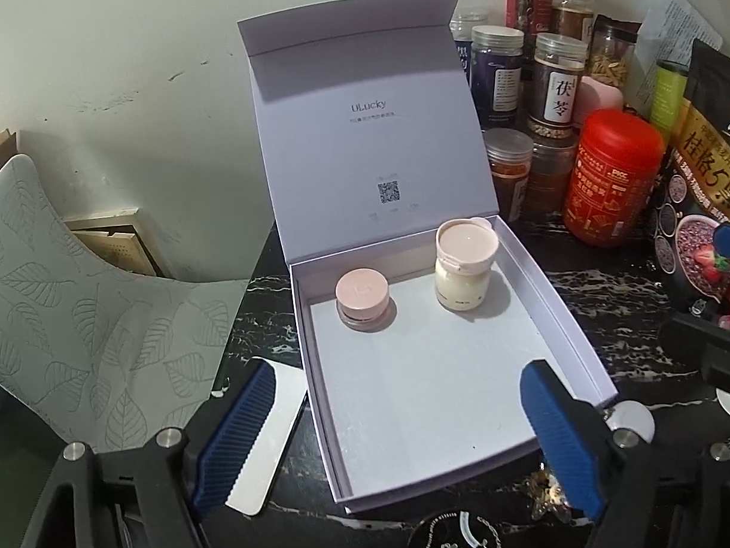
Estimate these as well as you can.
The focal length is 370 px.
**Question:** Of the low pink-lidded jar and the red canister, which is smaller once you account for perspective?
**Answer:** The low pink-lidded jar

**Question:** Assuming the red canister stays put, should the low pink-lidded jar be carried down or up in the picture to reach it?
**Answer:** Up

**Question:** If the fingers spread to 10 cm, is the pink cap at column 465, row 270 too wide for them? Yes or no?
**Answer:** No

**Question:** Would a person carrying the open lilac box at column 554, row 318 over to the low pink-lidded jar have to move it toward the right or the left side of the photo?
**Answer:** Left

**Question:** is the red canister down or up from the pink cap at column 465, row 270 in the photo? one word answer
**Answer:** Up

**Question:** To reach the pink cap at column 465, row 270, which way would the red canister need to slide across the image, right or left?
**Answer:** Left

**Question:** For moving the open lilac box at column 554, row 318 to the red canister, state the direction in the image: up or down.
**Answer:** Up

